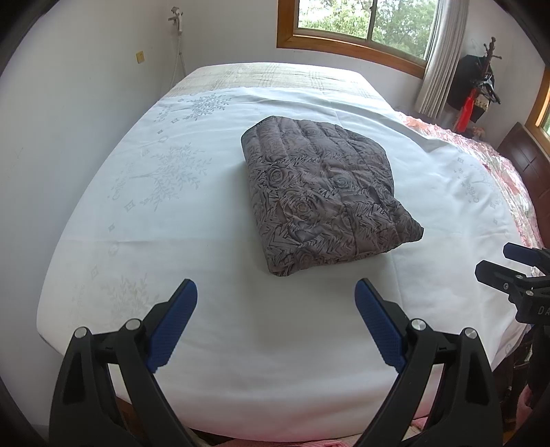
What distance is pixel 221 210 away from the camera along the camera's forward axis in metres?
0.350

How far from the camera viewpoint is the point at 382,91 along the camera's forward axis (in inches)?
59.98

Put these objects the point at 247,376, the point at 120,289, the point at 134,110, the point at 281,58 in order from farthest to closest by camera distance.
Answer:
the point at 281,58, the point at 134,110, the point at 120,289, the point at 247,376

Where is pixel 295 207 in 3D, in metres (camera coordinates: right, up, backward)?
(0.026, 0.024, -0.258)

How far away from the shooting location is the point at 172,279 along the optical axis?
292 mm

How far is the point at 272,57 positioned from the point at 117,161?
160.7cm

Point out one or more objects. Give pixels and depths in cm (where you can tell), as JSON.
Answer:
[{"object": "coat rack", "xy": [482, 83]}, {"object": "wood-framed window", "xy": [361, 31]}, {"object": "white bed sheet", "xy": [171, 240], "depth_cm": 32.8}, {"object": "dark headboard", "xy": [529, 165]}]

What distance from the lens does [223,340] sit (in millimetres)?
233

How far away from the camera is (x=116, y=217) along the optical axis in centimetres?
35.6

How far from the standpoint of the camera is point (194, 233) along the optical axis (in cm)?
32.9

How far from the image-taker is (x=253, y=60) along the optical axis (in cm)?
139.5

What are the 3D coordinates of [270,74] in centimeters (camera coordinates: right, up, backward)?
(-1.9, 70.4, -79.4)

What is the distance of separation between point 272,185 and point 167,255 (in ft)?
0.661

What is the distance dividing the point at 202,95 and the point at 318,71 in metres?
0.605

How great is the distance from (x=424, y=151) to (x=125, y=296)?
0.825 meters

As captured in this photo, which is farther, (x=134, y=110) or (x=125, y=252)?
(x=134, y=110)

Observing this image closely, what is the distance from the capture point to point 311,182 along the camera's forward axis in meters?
0.273

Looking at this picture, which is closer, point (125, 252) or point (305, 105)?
point (125, 252)
